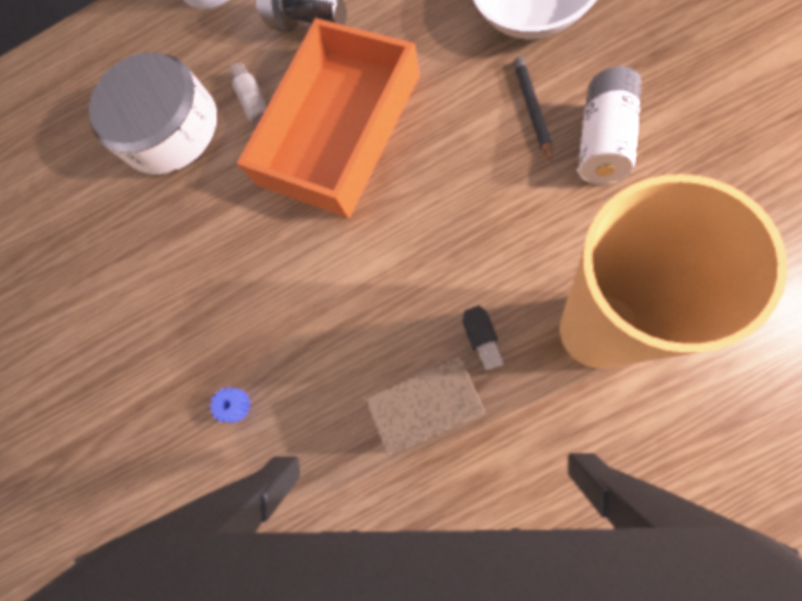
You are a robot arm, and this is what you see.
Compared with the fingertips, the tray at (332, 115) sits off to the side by 7.7 centimeters left.
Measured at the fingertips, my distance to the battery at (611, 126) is 23.0 centimeters.
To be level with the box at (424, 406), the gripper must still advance 7.2 centimeters.
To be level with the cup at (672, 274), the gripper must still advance 5.7 centimeters.
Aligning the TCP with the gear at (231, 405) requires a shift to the left.
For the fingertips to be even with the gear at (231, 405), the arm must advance 11.0 centimeters.
